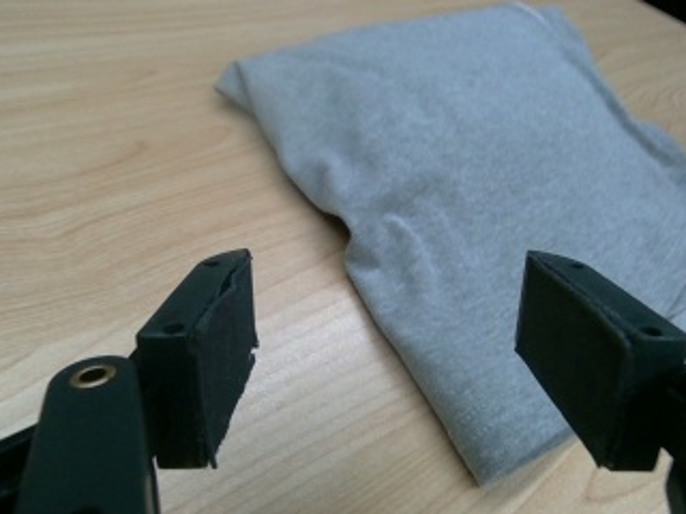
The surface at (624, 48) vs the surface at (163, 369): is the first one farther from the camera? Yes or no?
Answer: yes
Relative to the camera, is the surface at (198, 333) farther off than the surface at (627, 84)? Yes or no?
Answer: no
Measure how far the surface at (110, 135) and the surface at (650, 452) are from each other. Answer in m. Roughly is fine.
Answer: 0.24 meters
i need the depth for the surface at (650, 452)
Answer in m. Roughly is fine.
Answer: 0.07 meters
